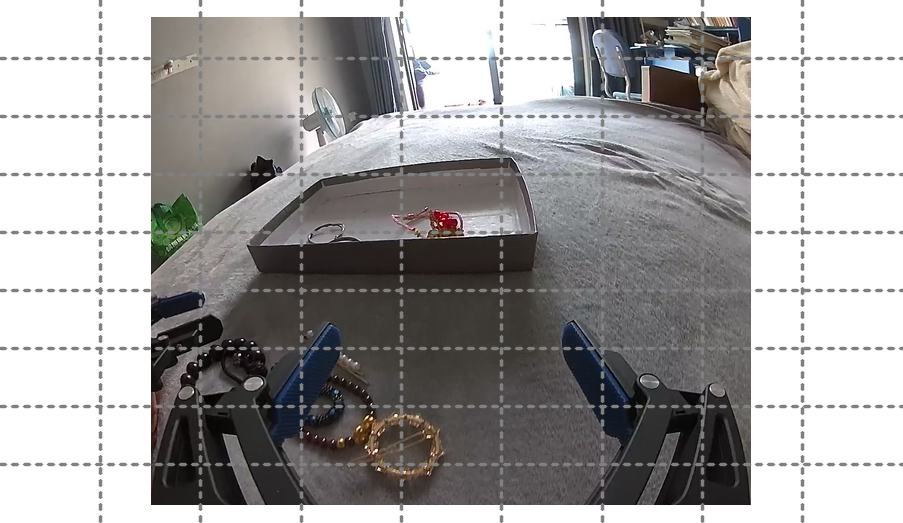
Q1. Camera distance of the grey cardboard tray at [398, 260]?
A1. 22.5 centimeters

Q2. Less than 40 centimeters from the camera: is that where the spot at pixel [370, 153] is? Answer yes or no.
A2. no

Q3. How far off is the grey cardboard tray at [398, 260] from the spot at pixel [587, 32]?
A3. 241.9 centimeters

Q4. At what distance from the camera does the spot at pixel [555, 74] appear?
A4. 202.1 centimeters

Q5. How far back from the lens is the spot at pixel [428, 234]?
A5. 27.1 centimeters

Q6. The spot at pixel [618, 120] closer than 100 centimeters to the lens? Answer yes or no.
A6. yes

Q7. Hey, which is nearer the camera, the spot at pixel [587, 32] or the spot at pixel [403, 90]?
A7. the spot at pixel [587, 32]

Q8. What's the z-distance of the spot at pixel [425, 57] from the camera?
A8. 242.3 centimeters

